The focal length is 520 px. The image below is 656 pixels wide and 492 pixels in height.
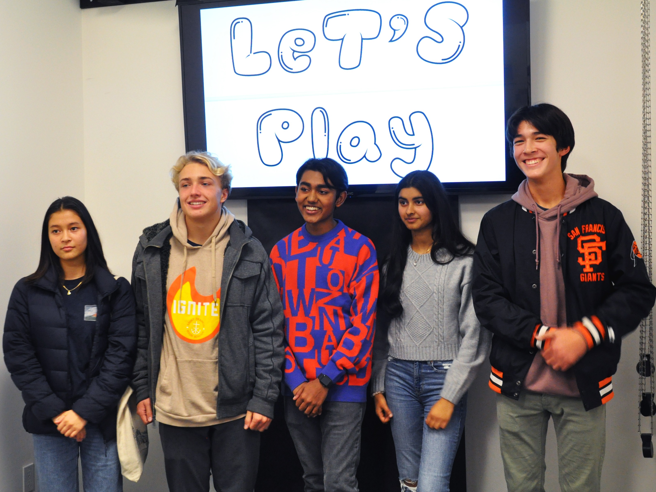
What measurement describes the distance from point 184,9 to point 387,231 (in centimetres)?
141

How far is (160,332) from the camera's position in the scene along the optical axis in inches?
67.5

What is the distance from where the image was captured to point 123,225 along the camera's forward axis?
8.55ft

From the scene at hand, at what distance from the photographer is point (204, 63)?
7.97 feet

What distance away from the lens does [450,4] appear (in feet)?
7.25

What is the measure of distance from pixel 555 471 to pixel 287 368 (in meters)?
1.31

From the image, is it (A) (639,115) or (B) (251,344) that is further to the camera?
(A) (639,115)

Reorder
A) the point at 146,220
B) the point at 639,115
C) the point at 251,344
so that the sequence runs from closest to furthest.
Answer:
1. the point at 251,344
2. the point at 639,115
3. the point at 146,220

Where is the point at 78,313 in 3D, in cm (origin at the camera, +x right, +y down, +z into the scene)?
(-85, 23, 176)

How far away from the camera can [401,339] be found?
1.85m

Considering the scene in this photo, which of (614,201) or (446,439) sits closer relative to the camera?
(446,439)

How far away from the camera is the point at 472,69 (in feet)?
7.24

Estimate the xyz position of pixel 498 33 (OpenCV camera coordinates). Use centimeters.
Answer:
(72, -90, 218)

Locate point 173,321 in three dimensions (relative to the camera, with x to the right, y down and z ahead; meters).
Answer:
(-0.51, 0.25, 1.72)

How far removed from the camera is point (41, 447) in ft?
5.80

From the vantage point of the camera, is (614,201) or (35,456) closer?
(35,456)

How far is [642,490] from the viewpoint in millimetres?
2193

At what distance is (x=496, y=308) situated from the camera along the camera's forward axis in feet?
5.33

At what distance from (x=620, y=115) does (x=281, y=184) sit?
58.8 inches

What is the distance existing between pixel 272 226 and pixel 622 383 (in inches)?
65.8

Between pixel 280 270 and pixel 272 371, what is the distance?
1.26 ft

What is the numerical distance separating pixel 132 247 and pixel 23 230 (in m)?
0.50

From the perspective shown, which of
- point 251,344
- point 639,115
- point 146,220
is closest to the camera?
point 251,344
